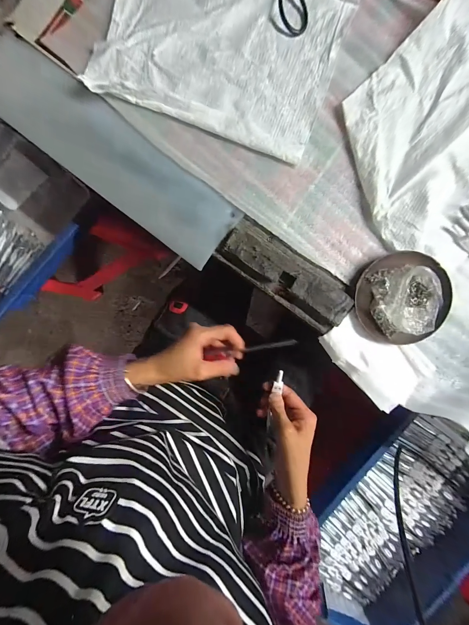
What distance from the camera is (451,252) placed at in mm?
335

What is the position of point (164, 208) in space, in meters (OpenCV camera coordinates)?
(-0.090, -0.134, 0.337)

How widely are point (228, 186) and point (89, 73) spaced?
204 mm

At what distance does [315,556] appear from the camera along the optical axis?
33.4cm

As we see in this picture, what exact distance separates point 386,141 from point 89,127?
0.37 metres

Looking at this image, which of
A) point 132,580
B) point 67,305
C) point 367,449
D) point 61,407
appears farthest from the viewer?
point 67,305

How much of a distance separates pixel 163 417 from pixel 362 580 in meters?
0.56

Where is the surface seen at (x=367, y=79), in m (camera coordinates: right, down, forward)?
(0.163, -0.287, 0.321)

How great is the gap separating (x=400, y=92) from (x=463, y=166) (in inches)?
4.74

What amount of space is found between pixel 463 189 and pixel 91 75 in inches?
18.54

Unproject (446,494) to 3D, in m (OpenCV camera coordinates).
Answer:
(0.417, 0.358, 0.514)

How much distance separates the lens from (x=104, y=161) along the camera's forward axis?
326 mm

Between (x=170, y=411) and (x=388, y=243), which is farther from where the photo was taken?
(x=170, y=411)

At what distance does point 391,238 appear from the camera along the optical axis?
1.082ft

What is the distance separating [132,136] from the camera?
0.32 meters

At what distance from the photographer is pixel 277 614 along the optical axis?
1.028 ft

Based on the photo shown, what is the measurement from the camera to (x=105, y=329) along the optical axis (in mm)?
962

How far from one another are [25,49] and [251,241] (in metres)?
0.35

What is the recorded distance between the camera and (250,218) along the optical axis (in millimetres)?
340

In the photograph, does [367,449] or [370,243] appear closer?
[370,243]

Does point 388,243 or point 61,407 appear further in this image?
point 388,243

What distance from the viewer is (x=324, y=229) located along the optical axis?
1.116 feet

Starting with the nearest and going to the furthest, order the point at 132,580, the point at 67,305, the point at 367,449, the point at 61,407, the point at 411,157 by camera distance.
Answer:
the point at 132,580, the point at 61,407, the point at 411,157, the point at 367,449, the point at 67,305
